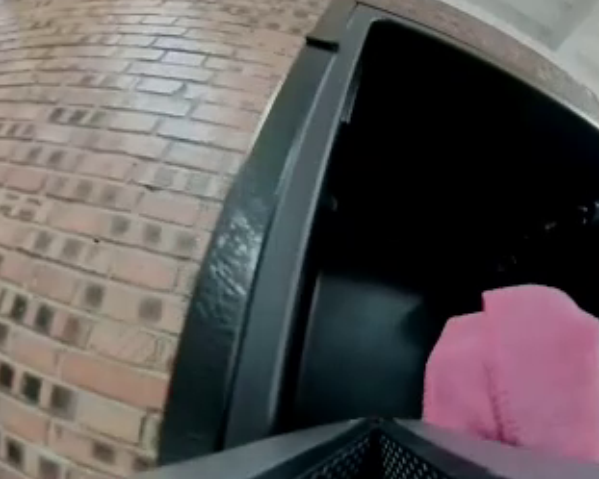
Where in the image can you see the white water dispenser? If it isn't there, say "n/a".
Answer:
n/a
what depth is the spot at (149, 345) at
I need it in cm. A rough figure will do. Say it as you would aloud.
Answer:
Forty-three centimetres
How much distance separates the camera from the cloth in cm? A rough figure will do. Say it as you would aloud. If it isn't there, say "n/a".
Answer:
Eight centimetres
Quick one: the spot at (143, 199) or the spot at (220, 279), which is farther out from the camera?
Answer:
The spot at (143, 199)
